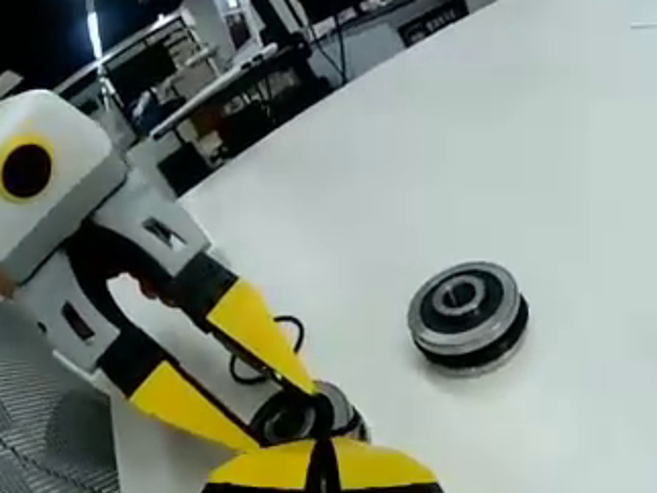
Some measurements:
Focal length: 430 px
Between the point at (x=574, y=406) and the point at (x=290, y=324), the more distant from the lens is the point at (x=290, y=324).
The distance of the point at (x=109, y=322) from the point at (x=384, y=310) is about 11.8 cm.
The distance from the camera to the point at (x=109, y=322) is 14.8 cm.
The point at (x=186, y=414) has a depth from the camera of 13.3 cm.
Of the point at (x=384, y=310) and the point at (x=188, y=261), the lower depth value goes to the point at (x=188, y=261).
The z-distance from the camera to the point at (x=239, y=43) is 80.4 cm.
